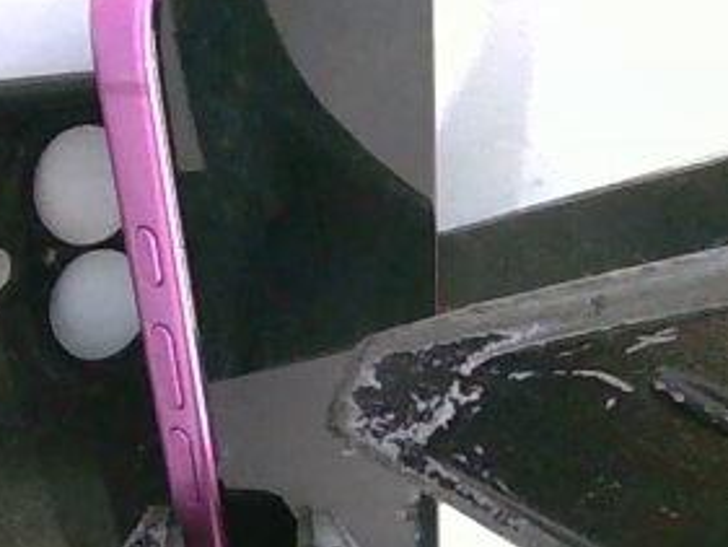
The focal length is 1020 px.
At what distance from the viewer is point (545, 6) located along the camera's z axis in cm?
19.4

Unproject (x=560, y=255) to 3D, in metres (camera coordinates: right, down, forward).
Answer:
(0.032, -0.003, 0.178)

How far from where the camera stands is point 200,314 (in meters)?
0.117

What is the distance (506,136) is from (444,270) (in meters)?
0.031

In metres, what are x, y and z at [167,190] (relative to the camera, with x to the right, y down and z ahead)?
(-0.021, -0.009, 0.109)

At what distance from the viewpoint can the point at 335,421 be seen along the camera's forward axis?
0.372ft

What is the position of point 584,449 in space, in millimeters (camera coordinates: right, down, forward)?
(22, 18, 107)

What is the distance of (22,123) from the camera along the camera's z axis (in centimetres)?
13.0

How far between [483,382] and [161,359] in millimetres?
37

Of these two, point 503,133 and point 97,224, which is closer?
point 97,224

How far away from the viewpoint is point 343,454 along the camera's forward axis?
0.493 feet

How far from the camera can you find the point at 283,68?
124mm

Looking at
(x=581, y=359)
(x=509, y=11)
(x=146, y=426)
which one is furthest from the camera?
(x=509, y=11)

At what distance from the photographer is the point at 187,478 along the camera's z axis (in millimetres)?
123

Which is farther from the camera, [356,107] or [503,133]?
[503,133]

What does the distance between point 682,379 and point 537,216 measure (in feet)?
0.252

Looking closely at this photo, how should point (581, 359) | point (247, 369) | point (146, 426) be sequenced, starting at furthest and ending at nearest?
point (146, 426) → point (247, 369) → point (581, 359)

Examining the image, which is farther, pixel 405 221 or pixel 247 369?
pixel 405 221

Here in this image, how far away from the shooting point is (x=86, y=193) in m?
0.141

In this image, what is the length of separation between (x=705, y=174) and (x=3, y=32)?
0.111 meters

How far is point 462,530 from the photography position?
0.217 m

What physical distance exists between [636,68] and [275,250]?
11.5cm
